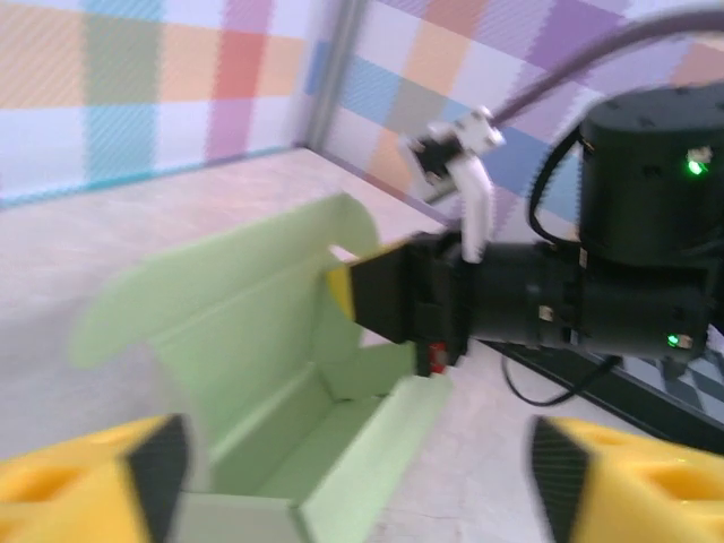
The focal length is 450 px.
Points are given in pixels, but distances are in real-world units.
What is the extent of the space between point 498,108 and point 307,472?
60.2 centimetres

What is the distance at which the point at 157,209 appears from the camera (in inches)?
19.07

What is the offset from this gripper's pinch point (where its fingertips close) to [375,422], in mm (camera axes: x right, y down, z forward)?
(8, 36, 119)

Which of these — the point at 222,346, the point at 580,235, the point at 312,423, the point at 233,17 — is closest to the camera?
the point at 580,235

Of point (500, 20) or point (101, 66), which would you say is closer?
point (101, 66)

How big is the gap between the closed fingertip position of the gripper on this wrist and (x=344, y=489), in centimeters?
11.2

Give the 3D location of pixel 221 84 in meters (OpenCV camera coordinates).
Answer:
(-0.181, -0.254, 0.594)

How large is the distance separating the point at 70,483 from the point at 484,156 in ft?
2.37

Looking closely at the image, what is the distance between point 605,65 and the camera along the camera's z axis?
0.59m

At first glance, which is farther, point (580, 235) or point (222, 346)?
point (222, 346)

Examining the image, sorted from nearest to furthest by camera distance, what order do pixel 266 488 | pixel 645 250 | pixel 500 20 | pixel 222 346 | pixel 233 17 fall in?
1. pixel 645 250
2. pixel 222 346
3. pixel 266 488
4. pixel 233 17
5. pixel 500 20

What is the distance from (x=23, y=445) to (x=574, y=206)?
2.274 feet

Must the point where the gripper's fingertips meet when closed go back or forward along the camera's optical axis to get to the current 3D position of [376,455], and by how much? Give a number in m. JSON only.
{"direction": "forward", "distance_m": 0.117}

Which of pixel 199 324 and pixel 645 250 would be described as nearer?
pixel 645 250

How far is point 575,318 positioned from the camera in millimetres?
217

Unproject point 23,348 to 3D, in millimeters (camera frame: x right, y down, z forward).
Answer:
(-227, 52, 300)

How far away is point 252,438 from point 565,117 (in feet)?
1.99

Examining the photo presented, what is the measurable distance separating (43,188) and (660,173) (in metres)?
0.53

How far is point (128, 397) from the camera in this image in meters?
0.30

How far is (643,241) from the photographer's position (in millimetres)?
181

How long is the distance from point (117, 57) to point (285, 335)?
0.37 meters

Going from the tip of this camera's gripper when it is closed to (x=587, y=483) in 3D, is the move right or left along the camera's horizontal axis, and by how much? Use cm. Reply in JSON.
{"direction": "right", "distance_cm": 3.9}

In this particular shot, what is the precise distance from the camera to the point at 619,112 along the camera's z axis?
179 mm

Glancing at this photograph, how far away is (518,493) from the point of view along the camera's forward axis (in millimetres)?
332

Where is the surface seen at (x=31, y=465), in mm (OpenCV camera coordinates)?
(-53, 31, 71)

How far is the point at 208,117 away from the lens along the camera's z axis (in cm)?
60.3

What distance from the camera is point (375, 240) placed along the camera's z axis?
282 millimetres
